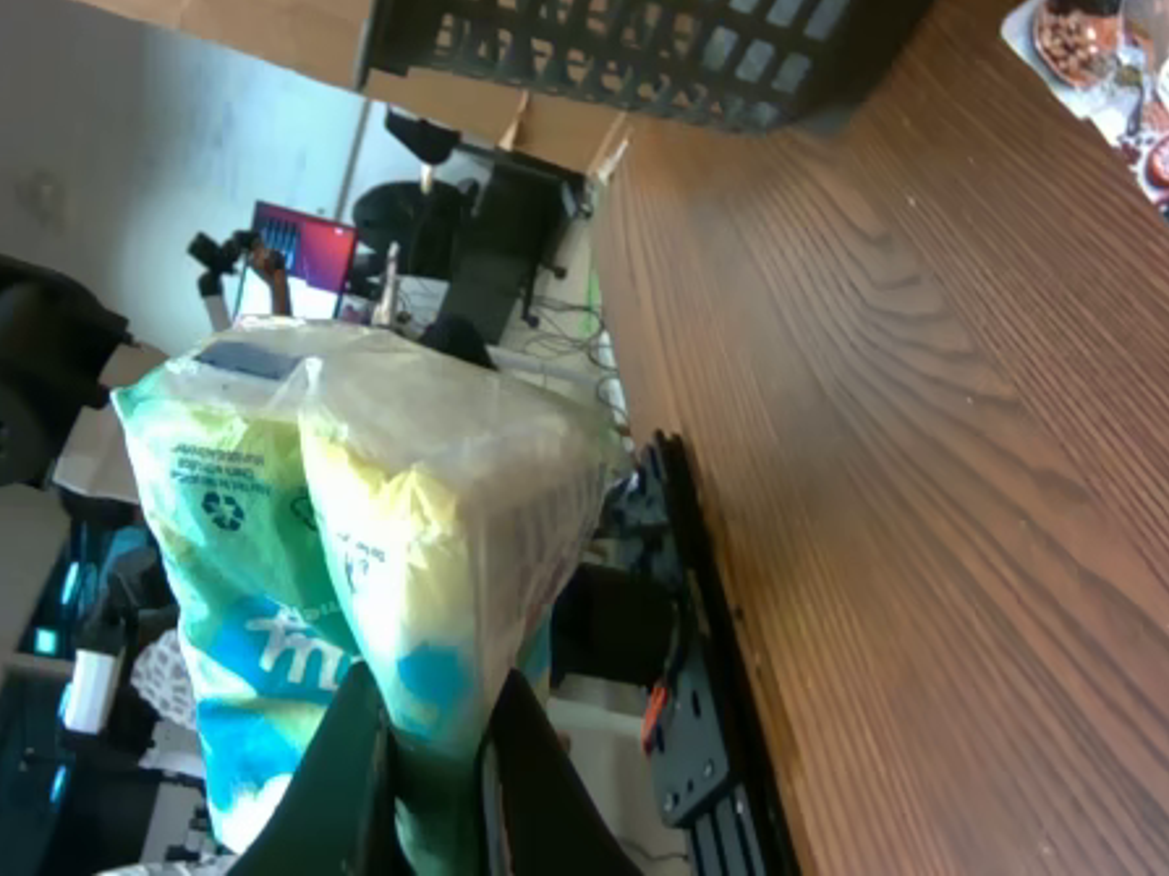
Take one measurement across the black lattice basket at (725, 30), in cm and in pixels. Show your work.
Physical size ≈ 29.7 cm
Opposite edges: (370, 32), (908, 32)
Size in the image = 908 - 370 = 538 px
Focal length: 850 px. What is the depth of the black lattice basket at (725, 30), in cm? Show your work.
Depth = focal length · physical size / size in the image = 850 · 29.7 / 538 = 46.9 cm
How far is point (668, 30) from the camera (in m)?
0.459
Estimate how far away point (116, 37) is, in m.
3.577
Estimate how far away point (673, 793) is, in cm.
46.4
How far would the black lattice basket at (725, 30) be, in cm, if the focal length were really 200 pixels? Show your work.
Depth = focal length · physical size / size in the image = 200 · 29.7 / 538 = 11.0 cm
